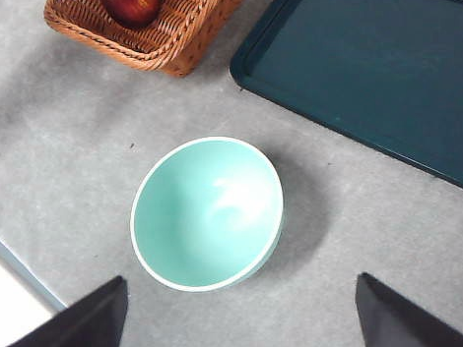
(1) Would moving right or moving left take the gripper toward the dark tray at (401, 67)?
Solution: right
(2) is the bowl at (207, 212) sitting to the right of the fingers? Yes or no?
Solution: No
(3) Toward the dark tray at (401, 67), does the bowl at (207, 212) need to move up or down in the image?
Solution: up
